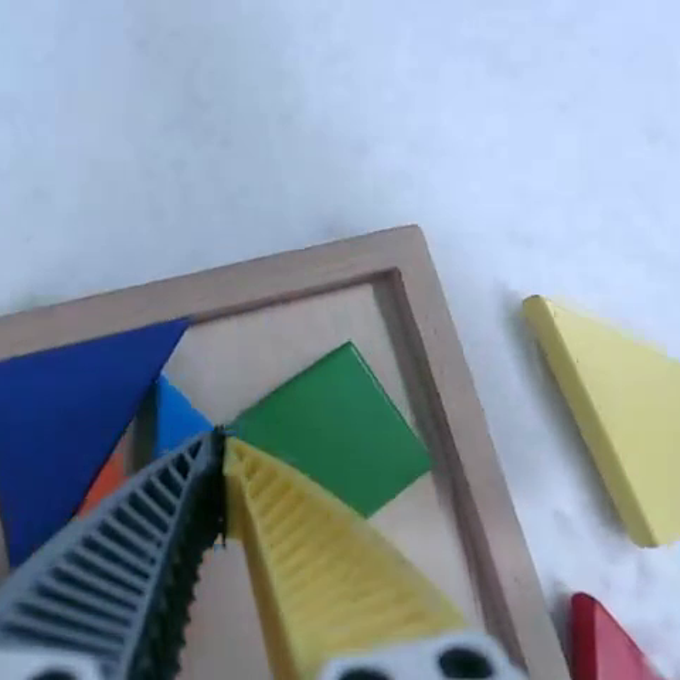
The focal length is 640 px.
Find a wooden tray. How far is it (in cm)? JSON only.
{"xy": [231, 281], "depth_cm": 15.2}
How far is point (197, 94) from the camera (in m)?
0.169
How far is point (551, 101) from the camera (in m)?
0.189
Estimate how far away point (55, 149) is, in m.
0.159
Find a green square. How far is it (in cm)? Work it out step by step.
Pixel: (333, 425)
Edges: (288, 381), (377, 509)
Size in the image = √((377 − 288)² + (509 − 381)²) = 156 px
Real size ≈ 3.5 cm
Distance from the camera = focal length × real size ÷ size in the image = 640 × 3.5 ÷ 156 = 14.4 cm
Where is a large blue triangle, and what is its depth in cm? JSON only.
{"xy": [60, 410], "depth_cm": 13.9}
